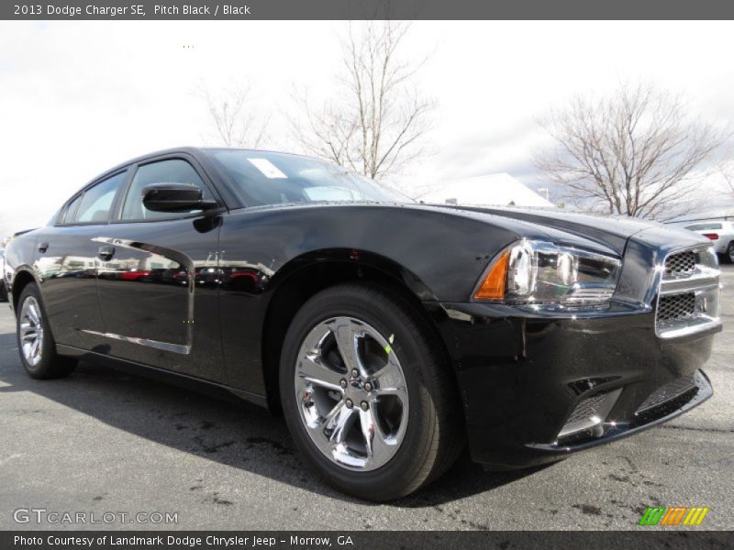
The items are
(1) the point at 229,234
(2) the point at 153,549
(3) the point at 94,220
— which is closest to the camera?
(2) the point at 153,549

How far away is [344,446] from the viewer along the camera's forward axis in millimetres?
2145

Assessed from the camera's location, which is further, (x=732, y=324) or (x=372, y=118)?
(x=372, y=118)

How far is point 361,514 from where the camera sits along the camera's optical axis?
1.97 metres

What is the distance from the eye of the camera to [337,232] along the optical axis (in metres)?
2.12

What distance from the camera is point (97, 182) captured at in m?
3.99

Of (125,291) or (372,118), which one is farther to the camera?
(372,118)

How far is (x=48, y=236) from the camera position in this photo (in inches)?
158

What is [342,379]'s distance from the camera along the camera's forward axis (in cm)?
213

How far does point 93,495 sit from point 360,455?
42.5 inches

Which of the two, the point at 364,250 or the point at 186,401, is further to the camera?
the point at 186,401

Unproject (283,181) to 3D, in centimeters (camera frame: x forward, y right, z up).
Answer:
(298, -46, 51)

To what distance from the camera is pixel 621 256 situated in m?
1.92

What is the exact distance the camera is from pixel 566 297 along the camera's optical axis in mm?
1776

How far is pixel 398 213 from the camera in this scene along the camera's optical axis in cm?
205

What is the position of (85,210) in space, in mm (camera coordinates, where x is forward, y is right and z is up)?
(3957, -2039, 469)

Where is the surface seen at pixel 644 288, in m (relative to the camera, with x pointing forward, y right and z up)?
(1.87, 0.95, -0.05)

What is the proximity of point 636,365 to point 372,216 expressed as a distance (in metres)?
1.05

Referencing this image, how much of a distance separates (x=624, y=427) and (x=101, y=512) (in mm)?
1909

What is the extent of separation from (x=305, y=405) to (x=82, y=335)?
205 centimetres

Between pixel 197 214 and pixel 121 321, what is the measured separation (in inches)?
33.5

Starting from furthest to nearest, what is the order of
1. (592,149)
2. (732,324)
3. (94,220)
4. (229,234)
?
(592,149), (732,324), (94,220), (229,234)

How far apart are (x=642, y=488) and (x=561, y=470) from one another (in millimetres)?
299
